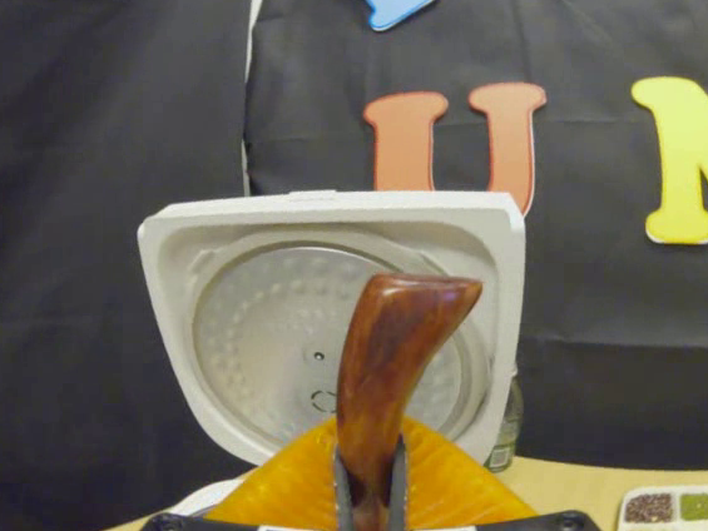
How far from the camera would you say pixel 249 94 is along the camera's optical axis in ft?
2.697

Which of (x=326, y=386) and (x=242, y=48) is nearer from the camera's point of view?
(x=326, y=386)

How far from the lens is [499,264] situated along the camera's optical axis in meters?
0.183

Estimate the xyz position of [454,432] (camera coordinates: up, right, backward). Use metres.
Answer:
(-0.112, 0.058, -0.212)

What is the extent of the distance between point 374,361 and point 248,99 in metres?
0.898

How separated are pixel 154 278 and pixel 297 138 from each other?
1.964ft

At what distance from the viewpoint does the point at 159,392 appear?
791 mm

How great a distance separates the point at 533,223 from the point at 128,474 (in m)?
1.086

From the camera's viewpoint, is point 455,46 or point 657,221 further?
point 455,46

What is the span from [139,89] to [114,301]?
19.32 inches

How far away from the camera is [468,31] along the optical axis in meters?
0.580

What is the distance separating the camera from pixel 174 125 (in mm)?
698

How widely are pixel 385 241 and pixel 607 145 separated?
506mm

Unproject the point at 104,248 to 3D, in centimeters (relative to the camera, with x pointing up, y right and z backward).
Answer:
(3.8, -51.1, -70.5)

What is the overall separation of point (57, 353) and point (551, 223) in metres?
0.973

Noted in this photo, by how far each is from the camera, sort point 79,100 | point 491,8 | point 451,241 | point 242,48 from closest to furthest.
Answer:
1. point 451,241
2. point 491,8
3. point 79,100
4. point 242,48

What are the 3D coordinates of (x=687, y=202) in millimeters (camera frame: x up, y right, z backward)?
(106, 496, -437)

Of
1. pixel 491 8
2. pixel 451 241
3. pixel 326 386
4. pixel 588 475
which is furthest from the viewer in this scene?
pixel 491 8

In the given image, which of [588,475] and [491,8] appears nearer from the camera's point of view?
[588,475]

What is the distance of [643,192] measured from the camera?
473mm

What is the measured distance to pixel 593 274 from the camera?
0.524 meters

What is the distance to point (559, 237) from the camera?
0.548 metres

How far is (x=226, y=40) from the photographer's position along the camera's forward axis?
0.757 metres
